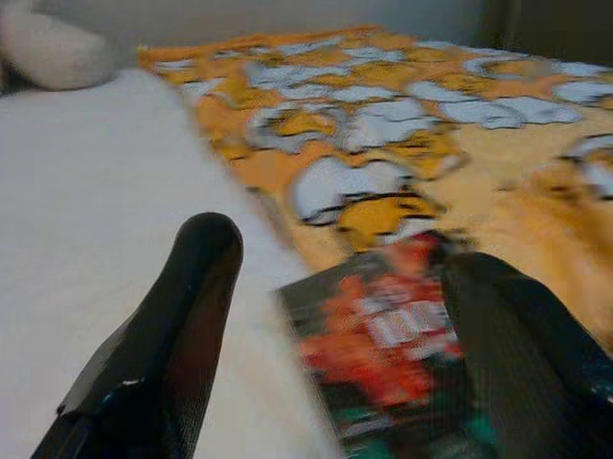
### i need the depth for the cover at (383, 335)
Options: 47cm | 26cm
26cm

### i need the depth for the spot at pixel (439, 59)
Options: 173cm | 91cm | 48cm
91cm

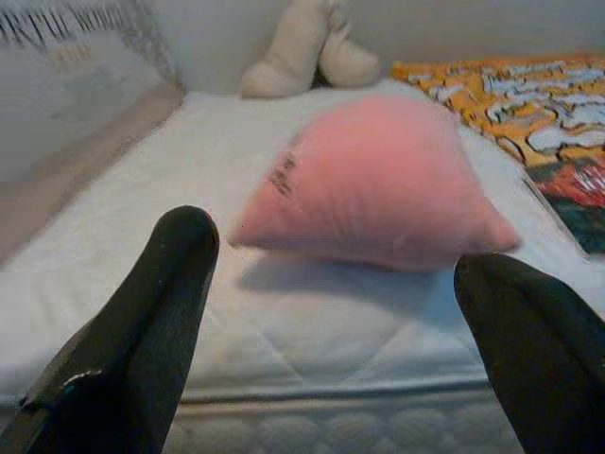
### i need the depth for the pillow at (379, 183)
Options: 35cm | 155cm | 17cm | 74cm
35cm

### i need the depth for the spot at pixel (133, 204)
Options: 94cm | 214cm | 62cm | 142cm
62cm

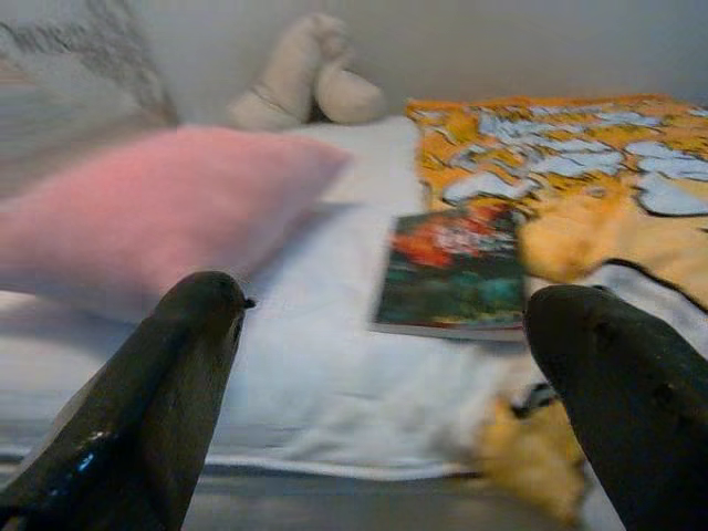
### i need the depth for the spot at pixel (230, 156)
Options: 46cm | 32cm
46cm

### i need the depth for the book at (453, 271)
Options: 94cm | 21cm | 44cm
44cm

